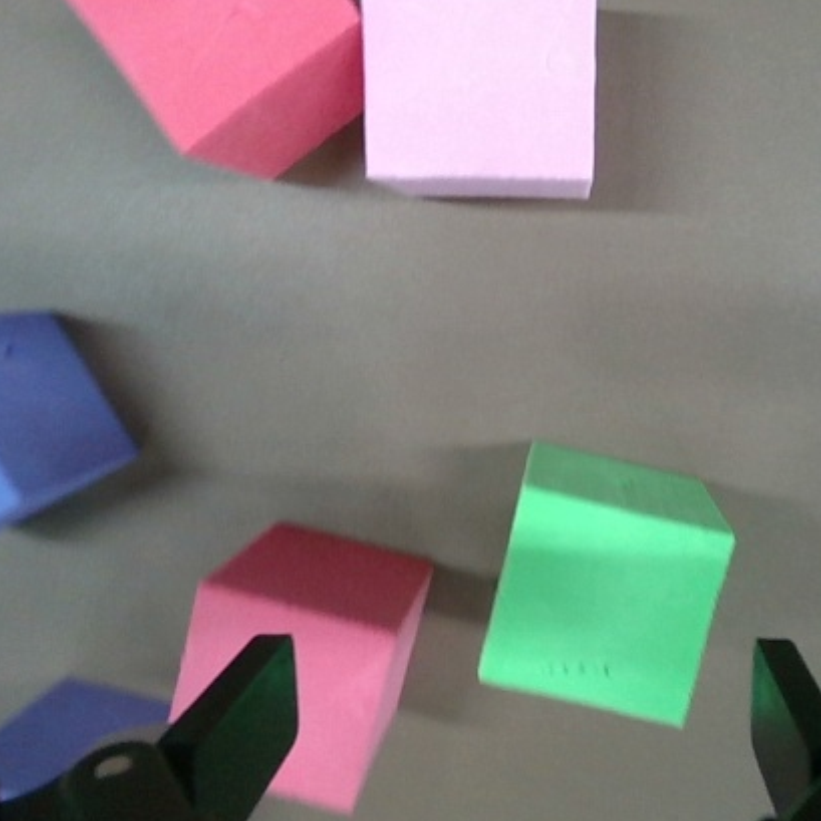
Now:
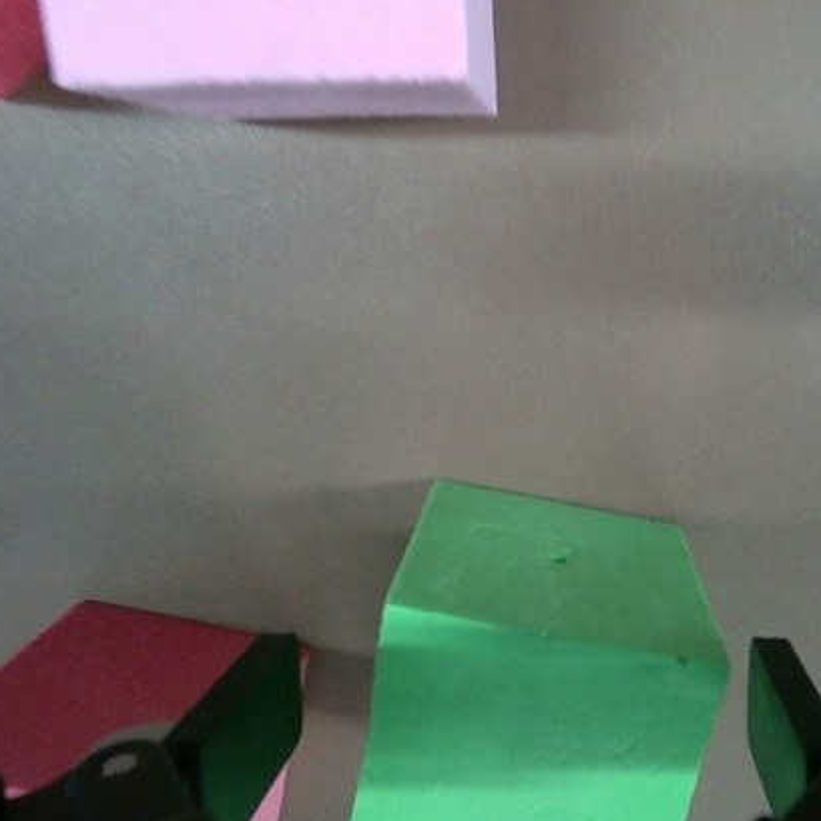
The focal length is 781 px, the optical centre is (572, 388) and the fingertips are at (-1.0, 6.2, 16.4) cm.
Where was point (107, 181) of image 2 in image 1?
[330, 235]
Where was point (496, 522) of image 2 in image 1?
[579, 463]
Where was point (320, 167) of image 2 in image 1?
[470, 229]
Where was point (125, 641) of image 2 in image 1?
[313, 544]
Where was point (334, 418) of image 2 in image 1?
[466, 398]
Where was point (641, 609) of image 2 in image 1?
[677, 510]
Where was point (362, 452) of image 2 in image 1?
[484, 422]
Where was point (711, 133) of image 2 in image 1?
[725, 214]
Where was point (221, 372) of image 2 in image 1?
[392, 364]
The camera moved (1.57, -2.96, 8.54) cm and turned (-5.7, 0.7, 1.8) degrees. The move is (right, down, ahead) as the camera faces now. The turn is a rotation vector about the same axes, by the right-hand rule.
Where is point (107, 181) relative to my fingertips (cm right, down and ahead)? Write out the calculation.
In image 1: (330, 235)
Lens distortion: small
With the camera's turn undone = (330, 235) rotated by (5.7, -0.7, -1.8) degrees = (307, 160)
Disparity in x = 307 - 107 = 200 px
Pixels from centre = 307 - 572 = -265 px
Depth = (focal length * move right - pixels from centre * move ahead) / disparity = (781 * 1.57 - (-265) * 8.54) / 200 = (1226.17 - (-2263.1)) / 200 = 3489.27 / 200 = 17.4 cm
Right of the camera ≈ -10.5 cm
Down from the camera ≈ -4.7 cm
From the fingertips = (right, down, depth) - fingertips = (-10.5, -4.7, 17.4) - (-1.0, 6.2, 16.4) = (-9.5, -10.9, 1.0) cm
Between the fingers? no
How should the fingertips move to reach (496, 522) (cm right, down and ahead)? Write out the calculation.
In image 1: (579, 463)
Lens distortion: small
With the camera's turn undone = (579, 463) rotated by (5.7, -0.7, -1.8) degrees = (571, 385)
Disparity in y = 385 - 522 = -137 px
Pixels from centre = 385 - 388 = -3 px
Depth = (focal length * move down - pixels from centre * move ahead) / disparity = (781 * (-2.96) - (-3) * 8.54) / (-137) = (-2311.76 - (-25.62)) / (-137) = -2286.14 / (-137) = 16.7 cm
Right of the camera = (x - centre x) * depth / focal length = (496 - 572) * 16.7 / 781 = -1.6 cm
Down from the camera = (y - centre y) * depth / focal length = (522 - 388) * 16.7 / 781 = 2.9 cm
From the fingertips = (right, down, depth) - fingertips = (-1.6, 2.9, 16.7) - (-1.0, 6.2, 16.4) = (-0.6, -3.3, 0.3) cm
Between the fingers? no
